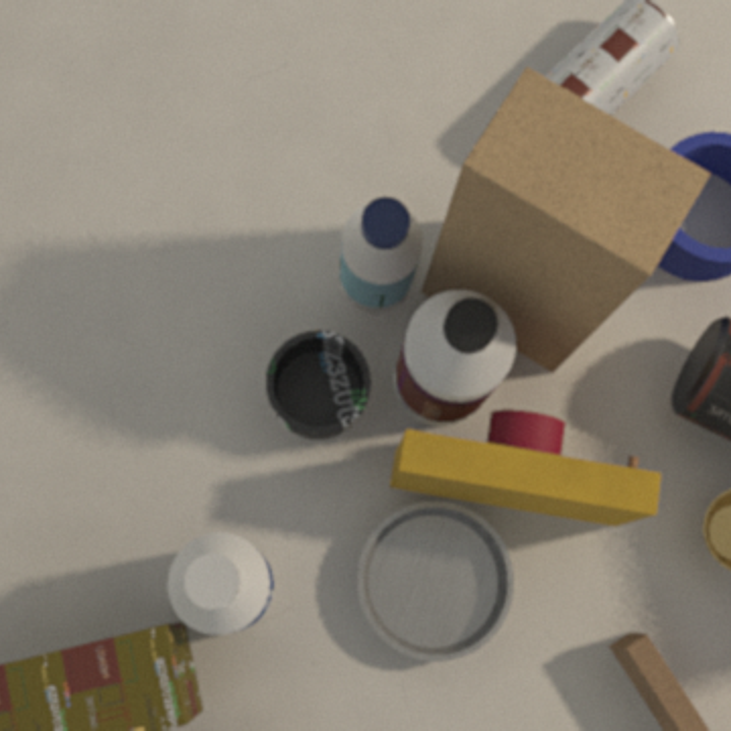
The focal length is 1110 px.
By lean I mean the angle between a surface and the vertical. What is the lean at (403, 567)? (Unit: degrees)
90°

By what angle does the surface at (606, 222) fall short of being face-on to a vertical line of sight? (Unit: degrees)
0°

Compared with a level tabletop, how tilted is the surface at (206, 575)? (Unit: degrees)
0°

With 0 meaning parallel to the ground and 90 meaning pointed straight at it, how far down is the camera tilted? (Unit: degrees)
77°

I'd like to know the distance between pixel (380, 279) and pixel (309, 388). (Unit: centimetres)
11 cm

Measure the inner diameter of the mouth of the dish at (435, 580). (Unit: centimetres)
10 cm

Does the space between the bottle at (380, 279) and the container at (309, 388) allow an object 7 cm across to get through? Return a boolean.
False

